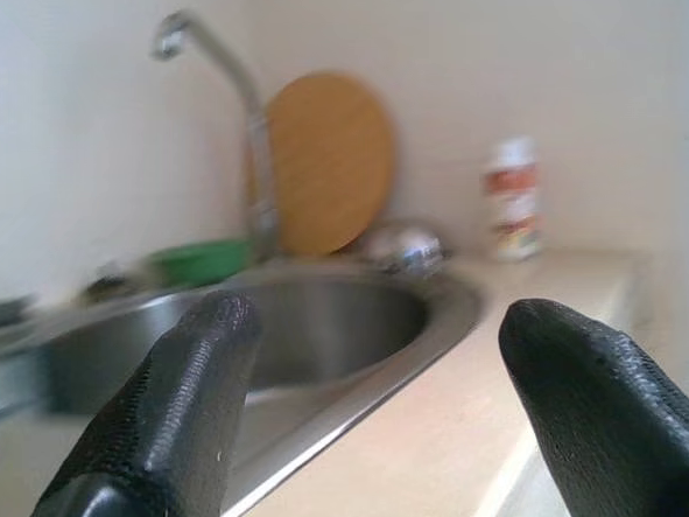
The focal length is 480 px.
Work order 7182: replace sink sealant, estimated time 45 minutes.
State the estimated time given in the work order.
45 minutes

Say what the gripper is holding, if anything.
Nothing; it's empty.

How far back from the surface at <486, 264> is the surface at <308, 246> along the optical axis? No need to be exact.
About 23 cm

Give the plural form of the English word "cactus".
The plural of "cactus" is "cacti" or "cactuses".

Estimate how far from the lens the surface at <613, 491> is. No need to be exact.
About 7 cm

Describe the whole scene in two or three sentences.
Two dark gripper fingers reach toward a metal sink set in a pale countertop. Behind the sink are a tall curved faucet, a round wooden-looking board leaning on the wall, a green container and a shiny silver object. A white and red container stands farther right on the counter, and the background is blurry.

What distance is the spot located at <402, 249> from the camera at? No need to be exact.
About 59 cm

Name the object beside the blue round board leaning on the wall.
The board is tan-brown, not blue; a faucet is beside it.

Roughly how far is the surface at <642, 371> from the spot located at <402, 249> in the actual scene? No need to be exact.
About 53 cm

